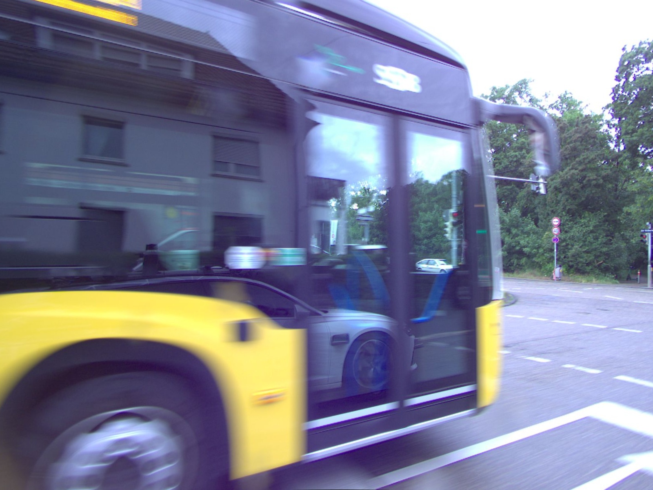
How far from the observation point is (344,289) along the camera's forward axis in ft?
11.6

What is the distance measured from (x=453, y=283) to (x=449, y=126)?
1.07 m

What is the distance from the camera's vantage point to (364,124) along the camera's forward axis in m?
2.50

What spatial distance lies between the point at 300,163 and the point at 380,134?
81.1 inches

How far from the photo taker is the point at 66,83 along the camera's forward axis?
1666 mm

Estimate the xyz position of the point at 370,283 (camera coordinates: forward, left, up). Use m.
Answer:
(2.48, -0.27, -0.23)

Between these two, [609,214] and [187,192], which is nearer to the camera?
[187,192]

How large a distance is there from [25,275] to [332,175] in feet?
10.8

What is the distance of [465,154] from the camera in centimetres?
309

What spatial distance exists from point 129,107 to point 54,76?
30 centimetres

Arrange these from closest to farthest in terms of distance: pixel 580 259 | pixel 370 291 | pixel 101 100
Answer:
pixel 101 100, pixel 370 291, pixel 580 259

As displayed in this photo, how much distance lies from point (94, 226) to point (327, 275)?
5.23 ft

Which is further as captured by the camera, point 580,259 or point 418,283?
point 580,259

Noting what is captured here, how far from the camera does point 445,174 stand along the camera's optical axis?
291cm

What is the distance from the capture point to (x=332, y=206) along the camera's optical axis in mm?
5103

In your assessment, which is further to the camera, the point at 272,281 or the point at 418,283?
the point at 418,283

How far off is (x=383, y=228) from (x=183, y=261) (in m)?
1.21

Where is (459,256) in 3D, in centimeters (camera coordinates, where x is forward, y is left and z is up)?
(288, -97, -8)

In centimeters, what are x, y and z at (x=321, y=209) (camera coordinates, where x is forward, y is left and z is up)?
(500, 6, 42)

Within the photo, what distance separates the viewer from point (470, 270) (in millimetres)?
2968

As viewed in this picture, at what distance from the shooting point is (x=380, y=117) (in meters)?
2.51

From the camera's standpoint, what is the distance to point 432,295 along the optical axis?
2.91 m

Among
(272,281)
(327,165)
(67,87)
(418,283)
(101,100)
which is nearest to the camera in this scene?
(67,87)
